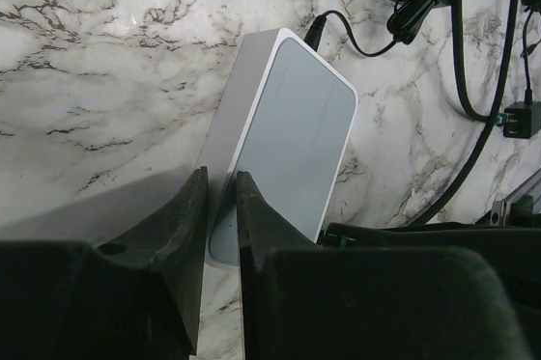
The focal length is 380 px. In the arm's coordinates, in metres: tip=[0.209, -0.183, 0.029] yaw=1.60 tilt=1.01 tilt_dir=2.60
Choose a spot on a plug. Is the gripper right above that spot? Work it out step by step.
Plug: pixel (525, 117)
Spot straight below the gripper: (223, 181)
Gap right in the image: about 0.424 m
Gap up in the image: about 0.014 m
Image right, in the arm's axes = (cos(yaw), sin(yaw)) = (cos(1.60), sin(1.60)) = (-0.029, 1.000)
Image up, in the arm's axes = (-sin(yaw), cos(yaw)) = (-1.000, -0.029)
Move = gap right * image right + gap up * image up = 0.424 * (-0.029, 1.000) + 0.014 * (-1.000, -0.029) = (-0.026, 0.424) m
New position = tip + move = (0.209, -0.183) + (-0.026, 0.424) = (0.183, 0.241) m
Length of the move = sqrt((-0.026)^2 + 0.424^2) = 0.425 m
Lined up (within 0.02 m)? 0.425 >= 0.02, so no
